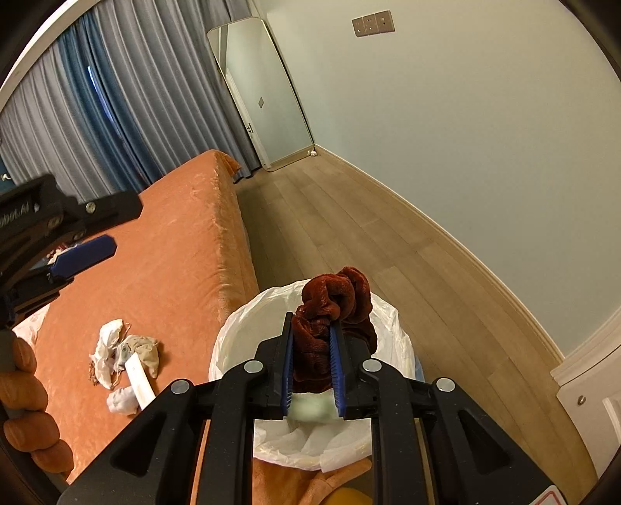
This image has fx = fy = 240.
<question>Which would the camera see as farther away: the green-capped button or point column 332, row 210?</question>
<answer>No green-capped button in view, so I can't say.</answer>
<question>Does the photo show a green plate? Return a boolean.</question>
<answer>false</answer>
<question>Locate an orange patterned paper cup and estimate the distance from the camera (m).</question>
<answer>I can't answer that: there isn't an orange patterned paper cup in the photo.</answer>
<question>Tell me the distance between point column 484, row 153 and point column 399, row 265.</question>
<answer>I get 0.560 m.</answer>
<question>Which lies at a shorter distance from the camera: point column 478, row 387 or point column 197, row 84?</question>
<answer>Point column 478, row 387 is closest.</answer>
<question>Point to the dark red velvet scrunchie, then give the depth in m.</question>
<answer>column 334, row 311, 0.111 m</answer>
